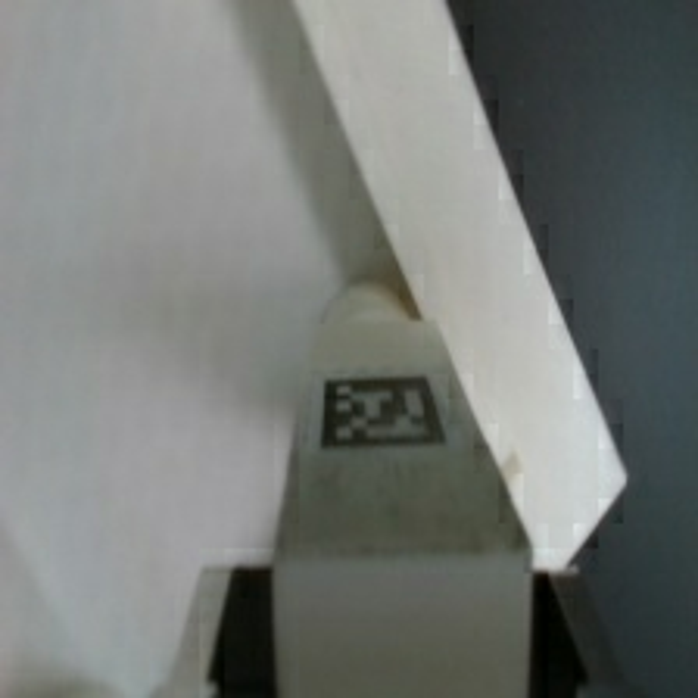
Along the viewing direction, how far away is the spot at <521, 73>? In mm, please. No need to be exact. Roughly 141 mm
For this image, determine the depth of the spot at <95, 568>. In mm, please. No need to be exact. Roughly 158 mm
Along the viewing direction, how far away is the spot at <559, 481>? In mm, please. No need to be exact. Roughly 124 mm
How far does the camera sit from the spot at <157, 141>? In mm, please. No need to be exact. Roughly 141 mm
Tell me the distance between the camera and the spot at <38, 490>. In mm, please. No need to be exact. Roughly 155 mm
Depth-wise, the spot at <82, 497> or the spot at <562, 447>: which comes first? The spot at <562, 447>
